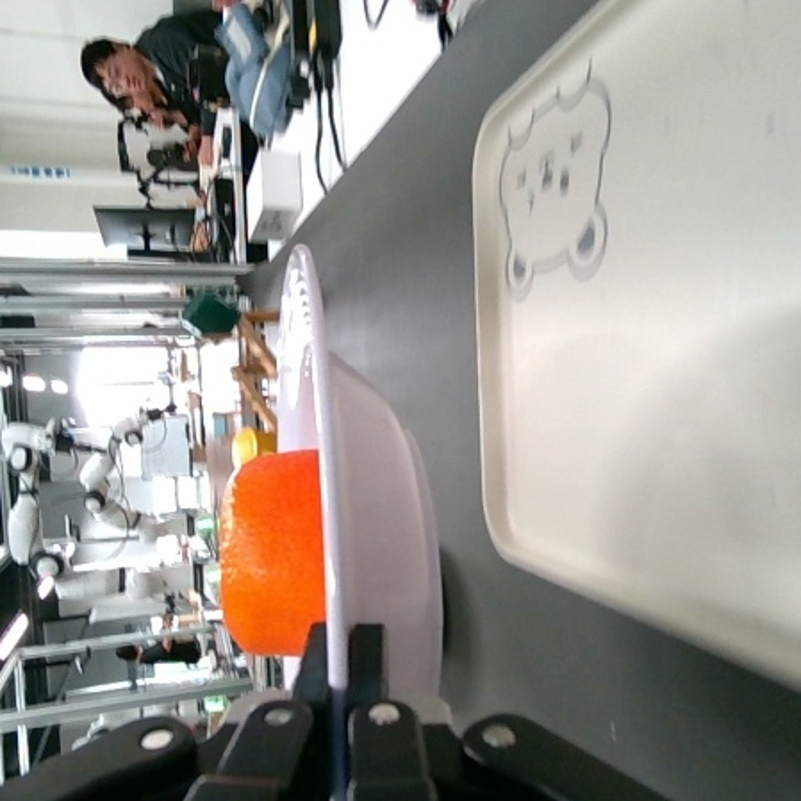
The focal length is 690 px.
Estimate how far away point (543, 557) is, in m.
0.392
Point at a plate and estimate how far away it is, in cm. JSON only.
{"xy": [380, 536], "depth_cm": 16.3}
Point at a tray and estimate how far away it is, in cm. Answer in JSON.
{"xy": [709, 179], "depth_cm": 25.9}
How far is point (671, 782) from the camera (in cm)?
29.8
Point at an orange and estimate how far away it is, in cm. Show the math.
Location: (273, 598)
Edges: (268, 455), (275, 654)
Size in pixels = sqrt((275 - 268)**2 + (654 - 455)**2) = 199 px
Real size ~ 6.0 cm
Depth = focal length * real size / size in pixels = 690 * 6.0 / 199 = 20.8 cm
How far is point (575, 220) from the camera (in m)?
0.345
